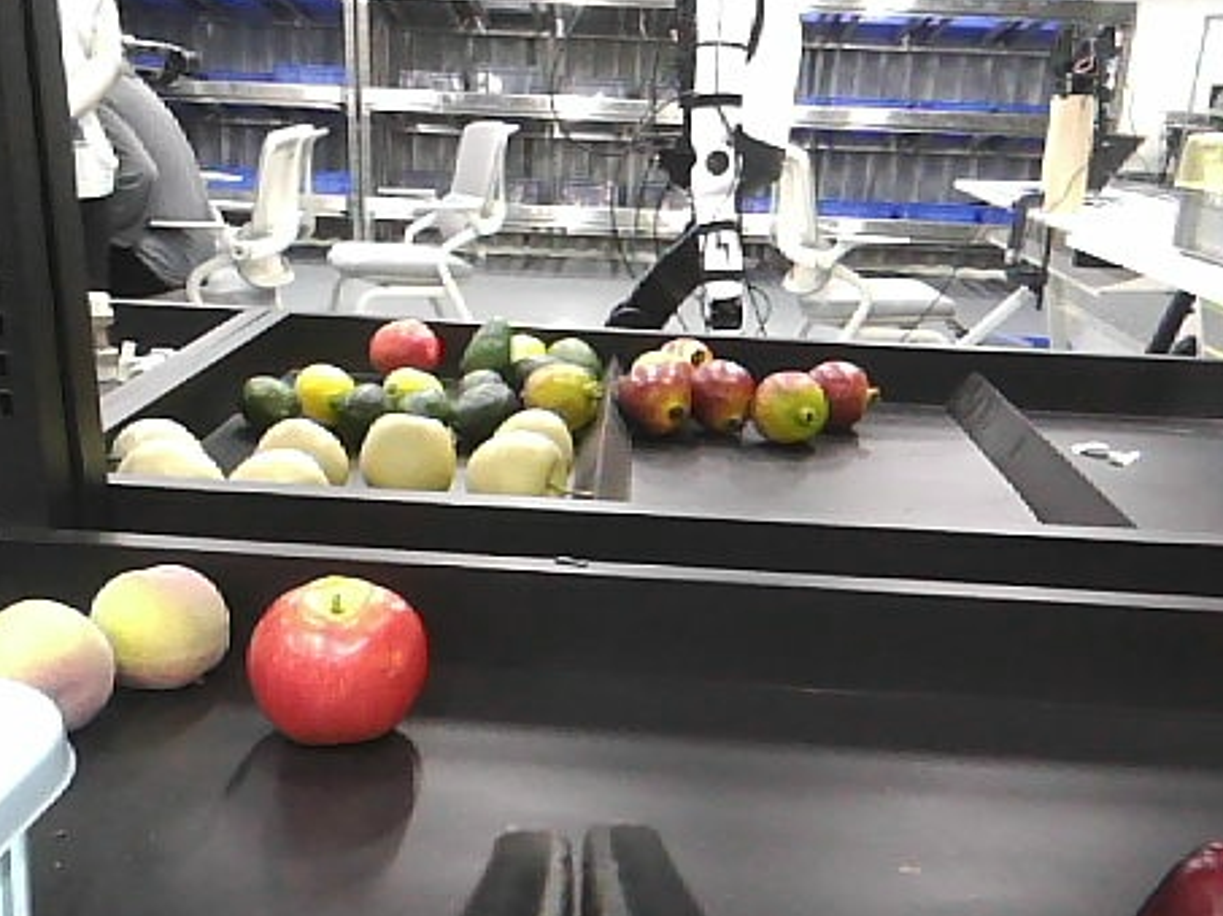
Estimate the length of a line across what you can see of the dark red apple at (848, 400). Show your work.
Real size ≈ 7.3 cm
Edge pixels: (837, 360), (855, 425)
Size in pixels = √((855 - 837)² + (425 - 360)²) = 67 px
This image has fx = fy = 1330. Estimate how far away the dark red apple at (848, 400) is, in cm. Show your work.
Distance from the camera = focal length · real size / size in pixels = 1330 · 7.3 / 67 = 144.9 cm
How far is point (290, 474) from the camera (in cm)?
101.4
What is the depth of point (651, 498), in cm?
121.5
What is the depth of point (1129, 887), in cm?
65.0
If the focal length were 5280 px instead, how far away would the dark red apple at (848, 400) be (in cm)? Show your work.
Distance from the camera = focal length · real size / size in pixels = 5280 · 7.3 / 67 = 575.3 cm
